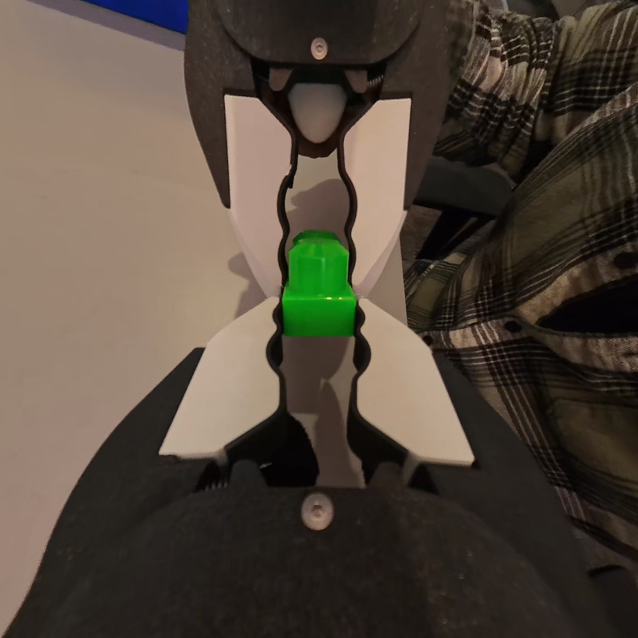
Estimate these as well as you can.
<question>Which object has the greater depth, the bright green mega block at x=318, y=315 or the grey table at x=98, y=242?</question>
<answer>The grey table.</answer>
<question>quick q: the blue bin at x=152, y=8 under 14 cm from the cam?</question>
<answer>nope</answer>
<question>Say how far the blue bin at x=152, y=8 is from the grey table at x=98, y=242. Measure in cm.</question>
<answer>Looks like 28.1 cm.</answer>
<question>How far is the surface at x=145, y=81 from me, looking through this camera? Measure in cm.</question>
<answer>About 29.3 cm.</answer>
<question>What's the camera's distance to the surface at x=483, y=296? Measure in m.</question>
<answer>0.276 m, roughly.</answer>
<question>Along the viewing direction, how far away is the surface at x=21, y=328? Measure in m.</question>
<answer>0.203 m.</answer>
